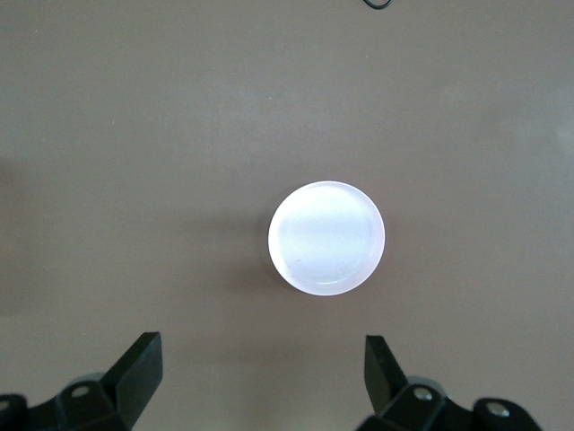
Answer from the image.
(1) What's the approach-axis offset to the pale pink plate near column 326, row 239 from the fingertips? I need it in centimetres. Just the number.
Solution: 40
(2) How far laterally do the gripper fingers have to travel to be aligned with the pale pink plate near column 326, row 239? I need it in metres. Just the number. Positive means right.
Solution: 0.08
